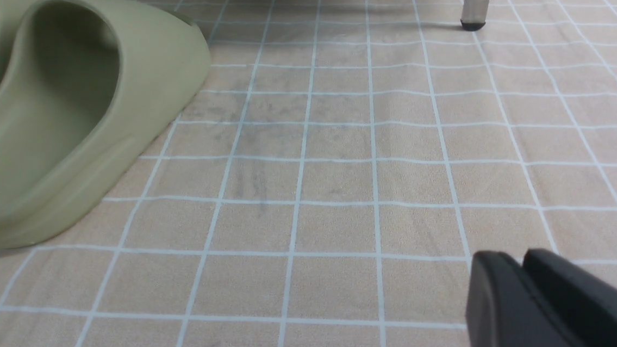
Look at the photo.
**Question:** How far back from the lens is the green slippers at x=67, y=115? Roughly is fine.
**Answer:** 36 centimetres

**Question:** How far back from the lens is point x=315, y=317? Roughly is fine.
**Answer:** 25 centimetres

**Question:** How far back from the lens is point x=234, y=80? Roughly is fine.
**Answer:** 41 centimetres

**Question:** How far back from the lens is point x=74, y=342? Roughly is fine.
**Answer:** 24 centimetres

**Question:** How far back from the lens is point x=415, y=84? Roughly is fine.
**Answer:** 39 centimetres

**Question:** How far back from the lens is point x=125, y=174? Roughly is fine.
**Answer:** 33 centimetres

